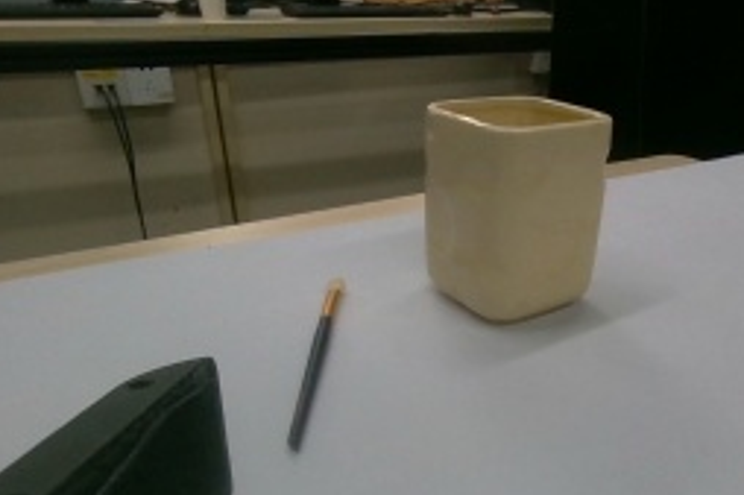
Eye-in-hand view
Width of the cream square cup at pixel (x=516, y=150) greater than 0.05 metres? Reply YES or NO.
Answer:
YES.
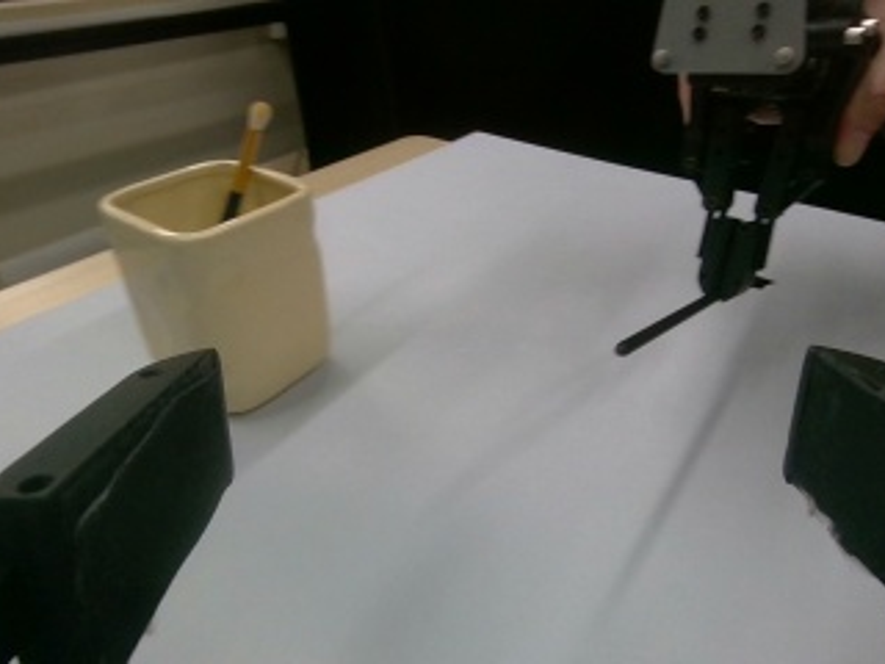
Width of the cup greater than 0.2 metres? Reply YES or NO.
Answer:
NO.
